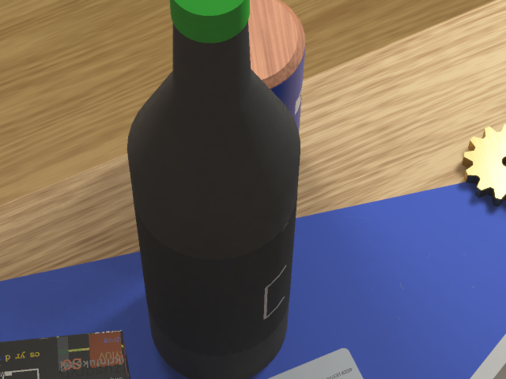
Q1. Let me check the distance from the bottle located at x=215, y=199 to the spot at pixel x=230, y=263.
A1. 5.2 centimeters

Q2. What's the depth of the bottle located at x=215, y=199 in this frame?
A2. 59.4 centimeters

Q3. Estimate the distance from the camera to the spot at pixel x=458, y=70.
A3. 86.6 centimeters

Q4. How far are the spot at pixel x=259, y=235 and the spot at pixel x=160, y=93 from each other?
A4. 8.2 centimeters

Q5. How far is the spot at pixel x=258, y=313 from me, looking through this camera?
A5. 69.7 centimeters

